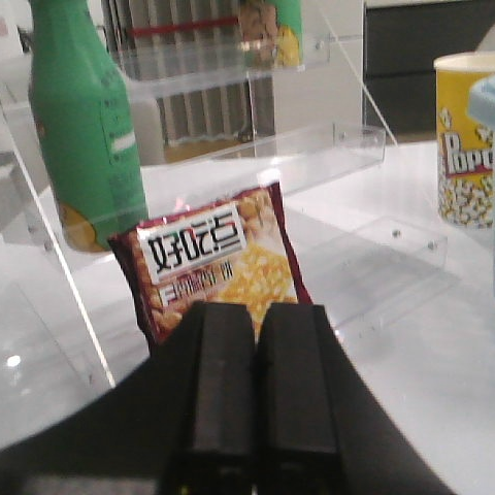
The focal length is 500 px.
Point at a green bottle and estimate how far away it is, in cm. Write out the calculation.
Location: (83, 124)
Edges: (37, 133), (130, 111)
Apparent size = √((130 - 37)² + (133 - 111)²) = 96 px
True size ≈ 6.3 cm
Distance from the camera = focal length × true size / apparent size = 500 × 6.3 / 96 = 32.8 cm
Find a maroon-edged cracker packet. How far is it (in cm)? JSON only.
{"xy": [217, 262], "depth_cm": 36.8}
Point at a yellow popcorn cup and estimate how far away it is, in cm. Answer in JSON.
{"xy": [474, 135], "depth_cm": 54.4}
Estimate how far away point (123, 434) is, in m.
0.067
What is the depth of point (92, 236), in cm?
36.4
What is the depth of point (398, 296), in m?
0.473
